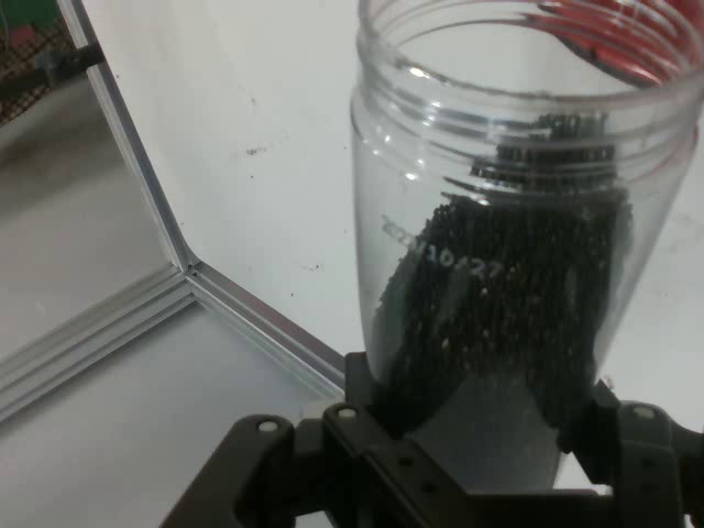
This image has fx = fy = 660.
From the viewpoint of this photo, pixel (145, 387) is 0.983m away.
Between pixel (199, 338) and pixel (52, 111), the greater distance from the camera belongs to pixel (52, 111).
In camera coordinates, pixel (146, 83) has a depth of 0.683m.
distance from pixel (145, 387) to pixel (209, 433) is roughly 0.155m
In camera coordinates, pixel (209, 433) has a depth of 0.887m.
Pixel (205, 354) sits 1.023m from the camera.
